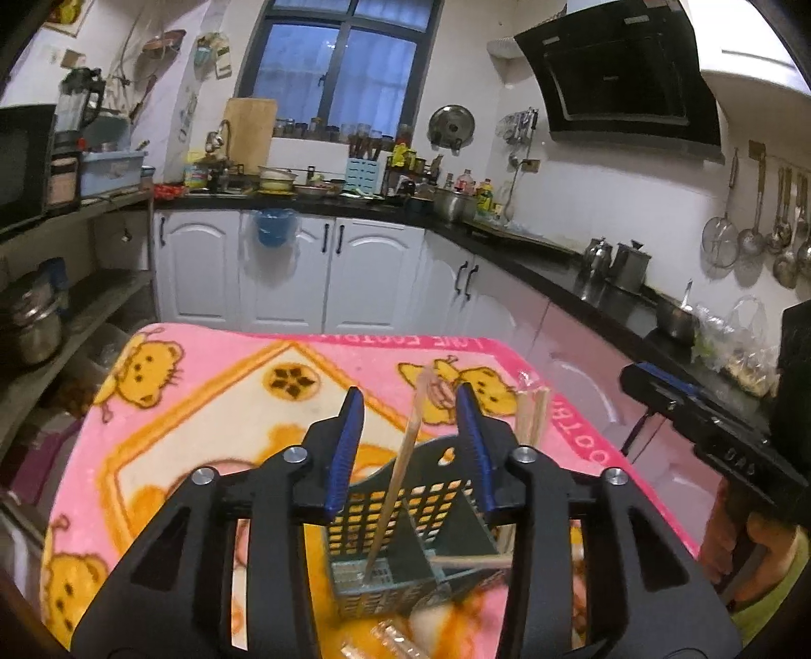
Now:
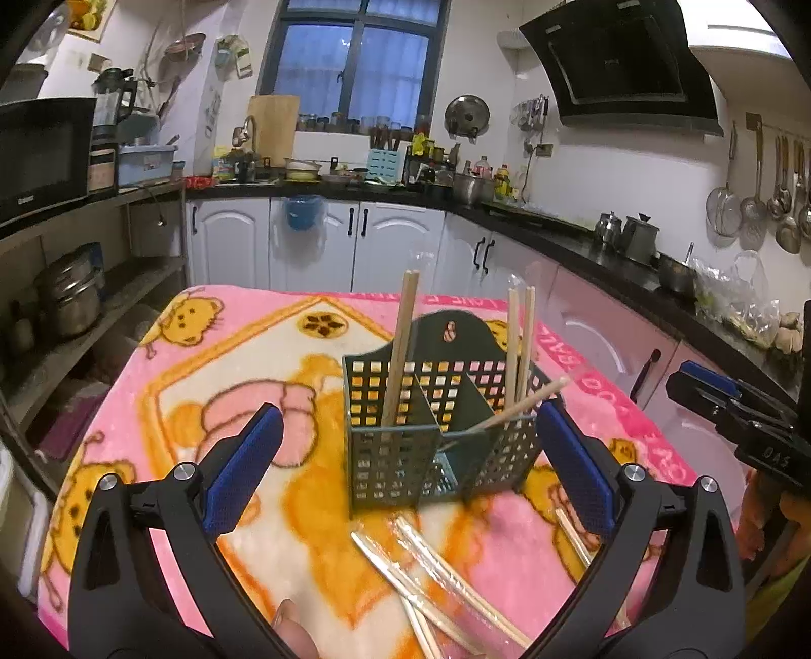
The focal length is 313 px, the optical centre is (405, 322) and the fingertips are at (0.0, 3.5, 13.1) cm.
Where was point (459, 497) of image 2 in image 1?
[451, 600]
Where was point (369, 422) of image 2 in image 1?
[350, 548]
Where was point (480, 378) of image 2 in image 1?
[476, 497]
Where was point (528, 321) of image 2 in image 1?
[540, 419]
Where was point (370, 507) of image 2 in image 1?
[359, 617]
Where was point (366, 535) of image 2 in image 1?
[356, 648]
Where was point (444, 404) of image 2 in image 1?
[435, 516]
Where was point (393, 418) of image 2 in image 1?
[376, 547]
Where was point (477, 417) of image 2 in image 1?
[472, 540]
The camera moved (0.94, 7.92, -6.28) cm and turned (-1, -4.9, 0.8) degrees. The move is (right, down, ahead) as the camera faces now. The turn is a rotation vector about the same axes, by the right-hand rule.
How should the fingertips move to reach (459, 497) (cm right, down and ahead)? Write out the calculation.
Same point in image 1: (451, 600)
Lens distortion: too large to triangulate
Estimated depth ~ 25.3 cm
Right of the camera ~ 5.0 cm
Down from the camera ~ 16.1 cm
From the fingertips = (right, down, depth) - fingertips = (5.0, 16.1, 25.3) - (0.0, 3.5, 13.1) = (5.0, 12.6, 12.2) cm
Would closing now pinch that exact spot? no
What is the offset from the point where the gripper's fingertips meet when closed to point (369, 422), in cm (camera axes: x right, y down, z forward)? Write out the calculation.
Same point in image 1: (350, 548)
Lens distortion: too large to triangulate
Estimated depth ~ 27.6 cm
Right of the camera ~ -3.2 cm
Down from the camera ~ 9.2 cm
From the fingertips = (right, down, depth) - fingertips = (-3.2, 9.2, 27.6) - (0.0, 3.5, 13.1) = (-3.2, 5.7, 14.5) cm
Would closing now pinch that exact spot? no
